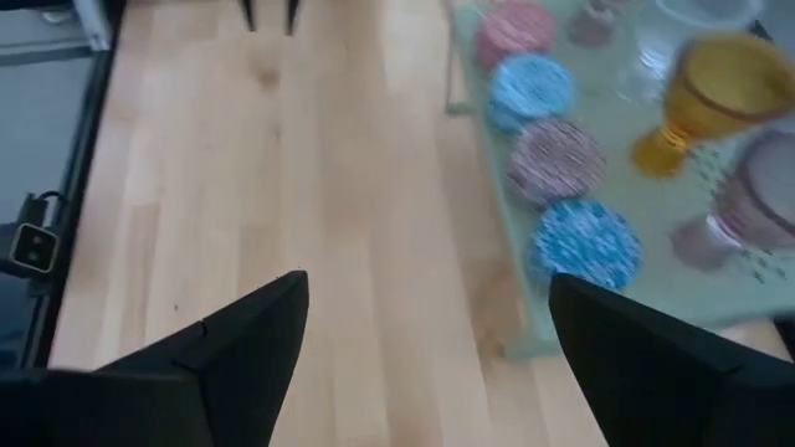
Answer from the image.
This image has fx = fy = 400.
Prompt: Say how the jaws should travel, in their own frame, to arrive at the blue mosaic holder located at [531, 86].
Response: Right: 8.6 centimeters, up: 4.6 centimeters and forward: 21.1 centimeters.

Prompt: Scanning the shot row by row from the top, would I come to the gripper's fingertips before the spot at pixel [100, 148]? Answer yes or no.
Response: No.

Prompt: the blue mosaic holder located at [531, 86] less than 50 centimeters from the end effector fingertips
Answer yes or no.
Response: Yes.

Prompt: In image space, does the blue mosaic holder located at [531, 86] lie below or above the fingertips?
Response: Above.

